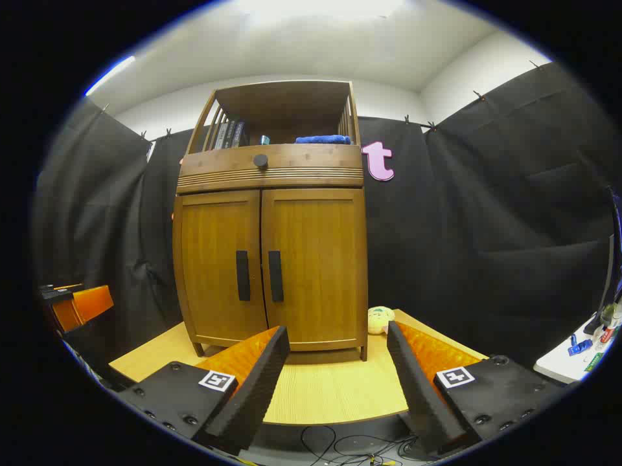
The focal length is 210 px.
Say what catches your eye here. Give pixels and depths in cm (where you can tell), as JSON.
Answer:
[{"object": "white side table", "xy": [566, 366]}, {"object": "light wood table", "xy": [333, 395]}, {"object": "single wooden cabinet", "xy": [271, 259], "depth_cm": 52.6}]

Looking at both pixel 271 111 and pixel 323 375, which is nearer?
pixel 323 375

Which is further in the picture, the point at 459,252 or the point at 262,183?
the point at 459,252

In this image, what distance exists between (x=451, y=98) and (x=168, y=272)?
3104 millimetres

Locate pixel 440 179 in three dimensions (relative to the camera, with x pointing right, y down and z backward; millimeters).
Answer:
(839, -410, -1119)

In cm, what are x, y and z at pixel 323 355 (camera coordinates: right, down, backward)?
(3.1, 47.5, -59.2)

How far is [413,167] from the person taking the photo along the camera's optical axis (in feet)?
3.886

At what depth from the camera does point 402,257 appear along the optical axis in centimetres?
114.9

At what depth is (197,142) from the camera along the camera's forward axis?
61.7 cm

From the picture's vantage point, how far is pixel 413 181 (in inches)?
46.31

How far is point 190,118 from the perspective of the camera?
1548 mm

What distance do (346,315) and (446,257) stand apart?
886 mm

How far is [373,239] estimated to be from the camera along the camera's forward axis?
1.180 meters

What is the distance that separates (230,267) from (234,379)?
0.515 metres

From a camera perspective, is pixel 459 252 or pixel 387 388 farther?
pixel 459 252

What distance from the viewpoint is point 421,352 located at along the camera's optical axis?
89 mm

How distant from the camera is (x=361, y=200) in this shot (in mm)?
555

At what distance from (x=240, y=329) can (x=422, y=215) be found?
119.1cm
